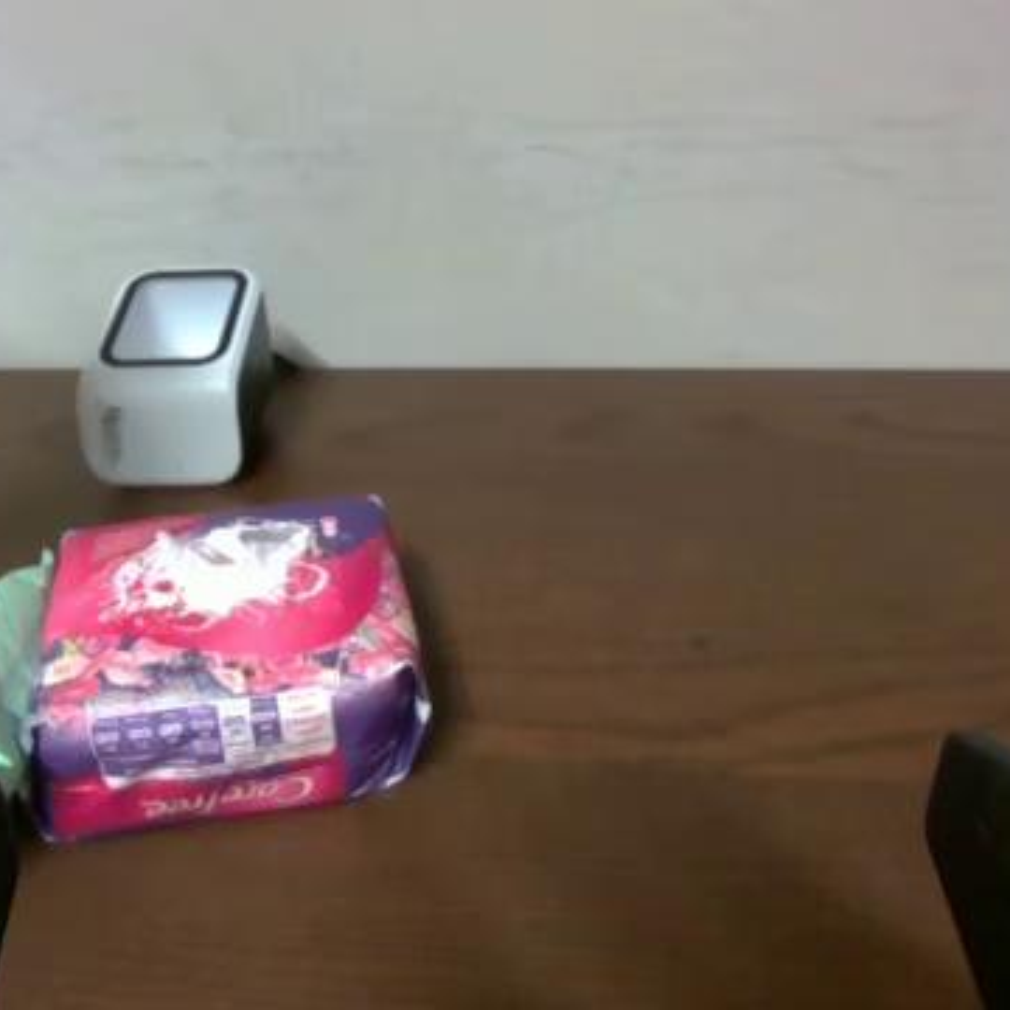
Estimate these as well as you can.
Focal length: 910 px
Looking at the pink-and-purple packet, how wide is it? -> My estimate is 4.7 inches.
Quick one: depth of the pink-and-purple packet? -> Approximately 11.1 inches.
